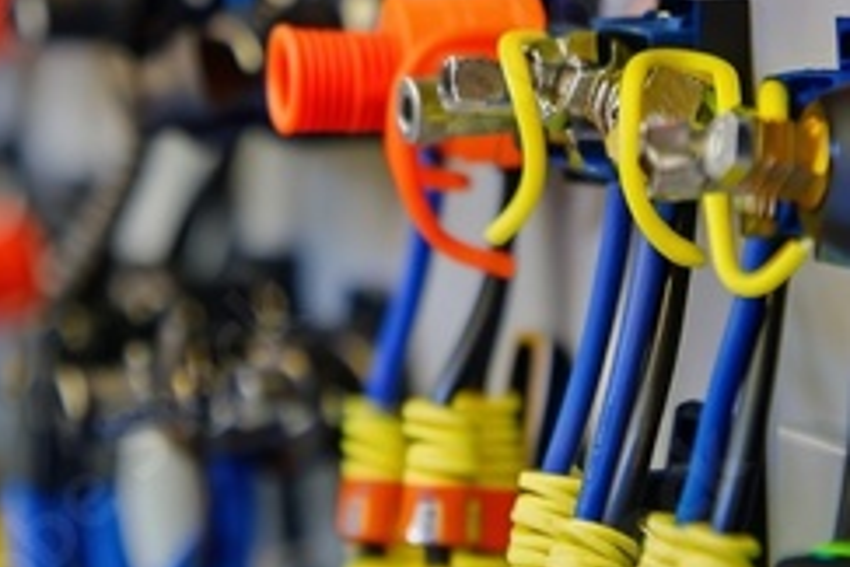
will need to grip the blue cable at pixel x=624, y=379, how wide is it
0.6 centimeters
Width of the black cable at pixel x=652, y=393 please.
0.6 centimeters
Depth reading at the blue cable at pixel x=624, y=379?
105.7 centimeters
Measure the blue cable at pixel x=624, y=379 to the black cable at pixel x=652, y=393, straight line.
0.7 centimeters
